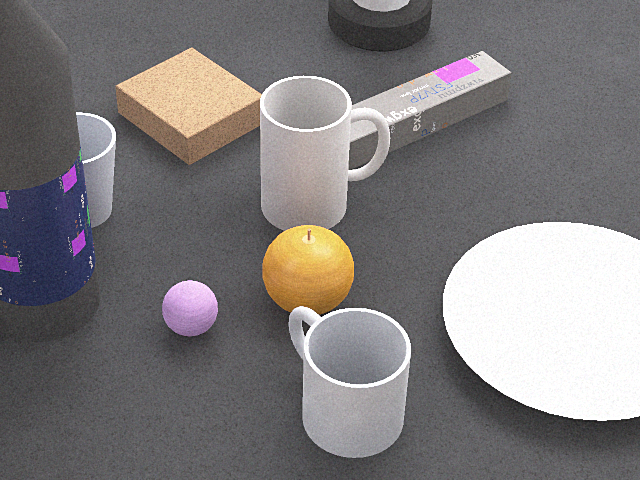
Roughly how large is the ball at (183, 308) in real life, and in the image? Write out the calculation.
Physical span ≈ 4.2 cm
Opposite edges: (162, 308), (217, 308)
Span in the image = 217 − 162 = 55 px
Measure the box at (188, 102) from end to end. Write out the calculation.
Physical span ≈ 10.8 cm
Opposite edges: (146, 71), (236, 138)
Span in the image = √((236 − 146)² + (138 − 71)²) = 112 px
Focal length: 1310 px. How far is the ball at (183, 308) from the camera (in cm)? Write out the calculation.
Depth = focal length × physical span ÷ span in the image = 1310 × 4.2 ÷ 55 = 100.0 cm
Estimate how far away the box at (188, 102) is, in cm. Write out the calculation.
Depth = focal length × physical span ÷ span in the image = 1310 × 10.8 ÷ 112 = 126.3 cm
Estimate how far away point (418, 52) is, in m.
1.299
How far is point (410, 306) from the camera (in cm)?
104.5
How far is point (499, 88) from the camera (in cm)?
122.6
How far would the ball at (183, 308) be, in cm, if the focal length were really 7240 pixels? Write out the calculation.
Depth = focal length × physical span ÷ span in the image = 7240 × 4.2 ÷ 55 = 552.9 cm
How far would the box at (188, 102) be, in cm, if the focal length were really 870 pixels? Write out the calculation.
Depth = focal length × physical span ÷ span in the image = 870 × 10.8 ÷ 112 = 83.9 cm
